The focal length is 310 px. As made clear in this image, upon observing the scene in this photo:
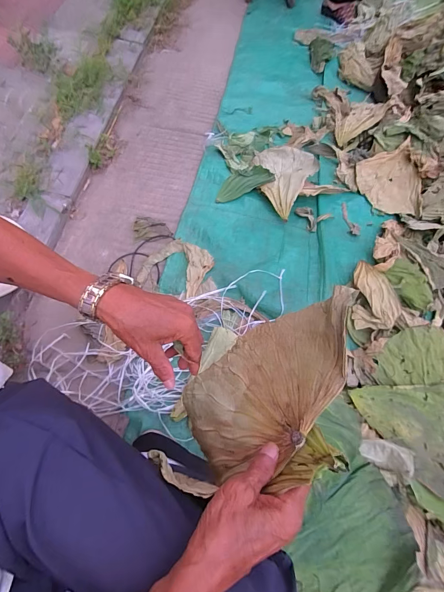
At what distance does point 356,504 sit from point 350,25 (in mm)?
1814

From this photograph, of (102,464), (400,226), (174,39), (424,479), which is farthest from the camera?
(174,39)

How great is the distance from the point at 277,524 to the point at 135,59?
153.4cm

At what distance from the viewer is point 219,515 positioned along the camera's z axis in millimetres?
242

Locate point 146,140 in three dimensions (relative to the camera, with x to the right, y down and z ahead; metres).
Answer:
(-0.260, -0.532, 1.063)

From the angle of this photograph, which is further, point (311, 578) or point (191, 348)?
point (311, 578)

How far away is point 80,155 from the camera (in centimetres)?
93.3

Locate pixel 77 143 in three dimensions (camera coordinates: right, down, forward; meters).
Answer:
(-0.444, -0.469, 0.952)

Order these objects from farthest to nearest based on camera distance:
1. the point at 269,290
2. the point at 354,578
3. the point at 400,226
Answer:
the point at 400,226 > the point at 269,290 > the point at 354,578

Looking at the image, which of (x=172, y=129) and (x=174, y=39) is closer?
(x=172, y=129)

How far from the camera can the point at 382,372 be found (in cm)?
72.3

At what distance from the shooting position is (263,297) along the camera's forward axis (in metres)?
0.806

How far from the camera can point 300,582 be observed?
1.695 feet

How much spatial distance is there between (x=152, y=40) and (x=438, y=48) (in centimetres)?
107.6

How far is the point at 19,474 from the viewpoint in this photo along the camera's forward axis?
0.946 ft

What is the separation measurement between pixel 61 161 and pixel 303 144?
77.1cm

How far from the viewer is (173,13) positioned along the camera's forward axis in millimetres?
1394

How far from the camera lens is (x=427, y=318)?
79.5 cm

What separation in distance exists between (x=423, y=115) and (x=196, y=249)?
94.1 cm

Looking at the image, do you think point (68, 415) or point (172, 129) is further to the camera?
point (172, 129)

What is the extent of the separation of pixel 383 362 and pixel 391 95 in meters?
0.957

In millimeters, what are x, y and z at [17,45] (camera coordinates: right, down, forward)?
(-720, -885, 1095)

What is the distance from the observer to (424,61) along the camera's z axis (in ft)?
3.618
